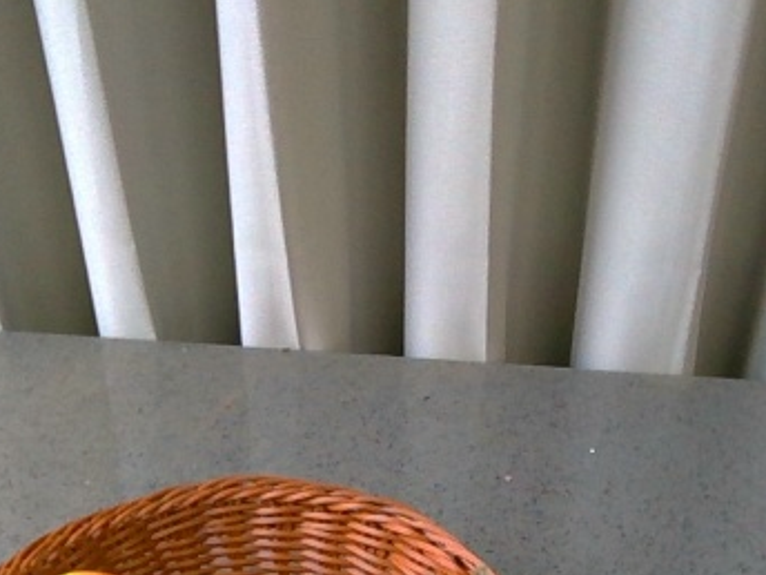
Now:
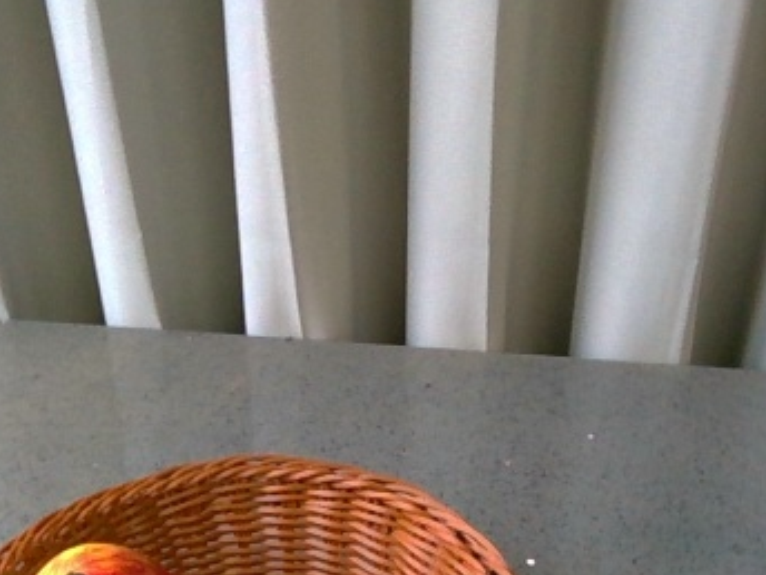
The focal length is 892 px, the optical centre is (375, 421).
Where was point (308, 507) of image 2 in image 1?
[303, 529]
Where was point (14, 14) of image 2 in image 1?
[4, 22]
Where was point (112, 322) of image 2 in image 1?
[106, 333]
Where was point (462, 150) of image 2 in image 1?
[460, 159]
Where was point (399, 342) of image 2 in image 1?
[397, 353]
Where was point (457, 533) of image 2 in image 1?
[455, 558]
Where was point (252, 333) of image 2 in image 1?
[248, 344]
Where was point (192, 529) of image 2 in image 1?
[185, 552]
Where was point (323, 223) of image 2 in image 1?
[320, 233]
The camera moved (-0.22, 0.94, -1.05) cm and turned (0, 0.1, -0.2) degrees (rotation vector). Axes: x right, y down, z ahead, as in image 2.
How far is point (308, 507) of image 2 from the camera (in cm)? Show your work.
In image 1: (303, 529)
Lens distortion: small
Corrected for the turn = (303, 529) rotated by (0, -0.1, 0.2) degrees = (301, 529)
Disparity in y = 529 - 507 = 22 px
Pixels from centre = 529 - 421 = 108 px
Depth = (focal length * move down - pixels from centre * move ahead) / disparity = (892 * 0.94 - 108 * (-1.05)) / 22 = (838.48 - (-113.4)) / 22 = 951.88 / 22 = 43.3 cm
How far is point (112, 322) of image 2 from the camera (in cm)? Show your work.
In image 1: (106, 333)
Lens distortion: small
Corrected for the turn = (106, 333) rotated by (0, -0.1, 0.2) degrees = (105, 332)
Disparity in y = 332 - 322 = 10 px
Pixels from centre = 332 - 421 = -89 px
Depth = (focal length * move down - pixels from centre * move ahead) / disparity = (892 * 0.94 - (-89) * (-1.05)) / 10 = (838.48 - 93.45) / 10 = 745.03 / 10 = 74.5 cm
